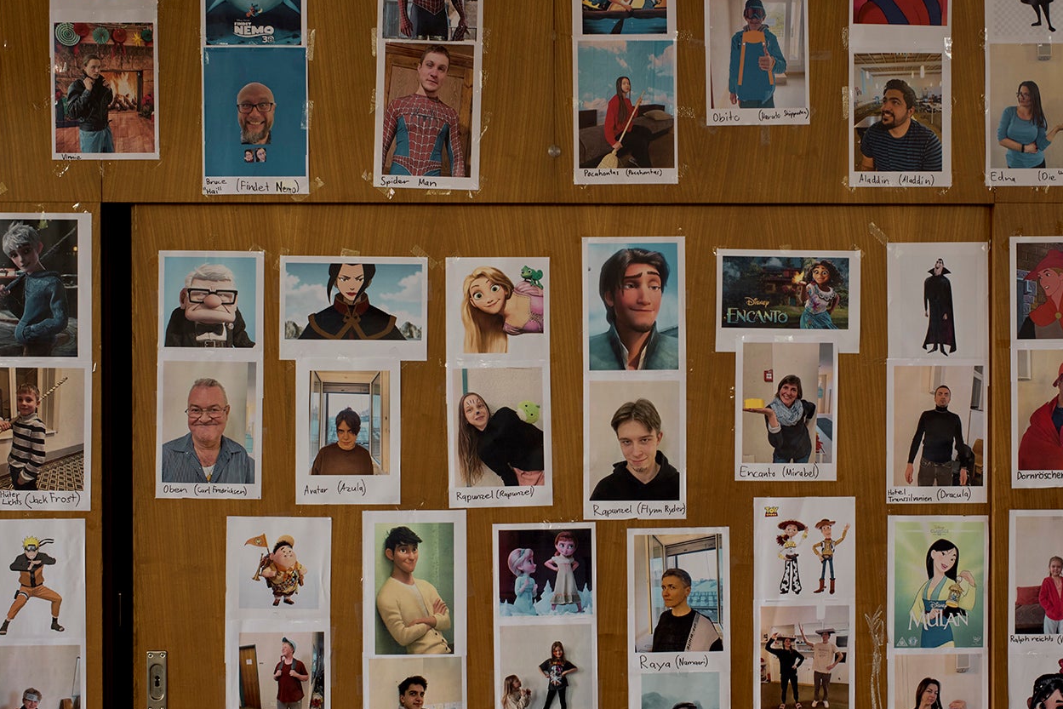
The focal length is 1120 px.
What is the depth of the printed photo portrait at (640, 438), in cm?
243.2
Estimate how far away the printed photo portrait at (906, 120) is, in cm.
243.4
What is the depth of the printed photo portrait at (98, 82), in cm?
236.5
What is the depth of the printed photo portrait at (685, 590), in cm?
243.6
